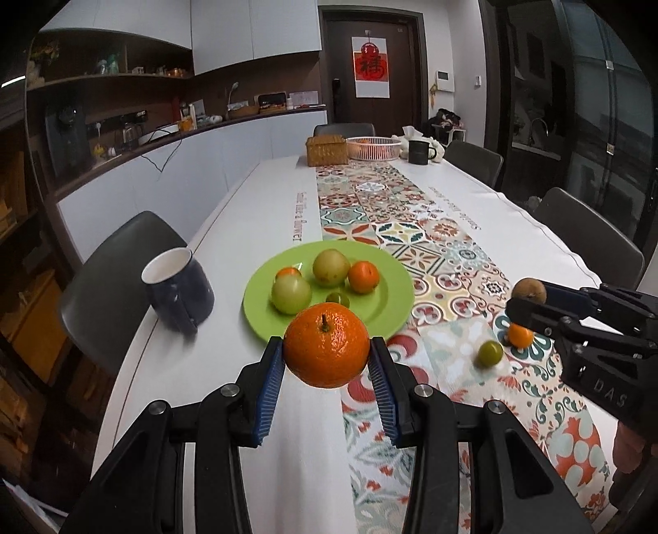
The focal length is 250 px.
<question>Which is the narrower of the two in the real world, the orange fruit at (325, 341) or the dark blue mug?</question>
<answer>orange fruit</answer>
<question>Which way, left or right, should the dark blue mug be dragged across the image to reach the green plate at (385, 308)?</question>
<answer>right</answer>
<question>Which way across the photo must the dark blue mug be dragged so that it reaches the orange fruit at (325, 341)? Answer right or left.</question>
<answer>right</answer>
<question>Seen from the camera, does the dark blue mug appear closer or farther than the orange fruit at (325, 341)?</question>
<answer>farther</answer>
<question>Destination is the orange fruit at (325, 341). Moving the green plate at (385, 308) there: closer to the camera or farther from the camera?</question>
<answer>closer</answer>
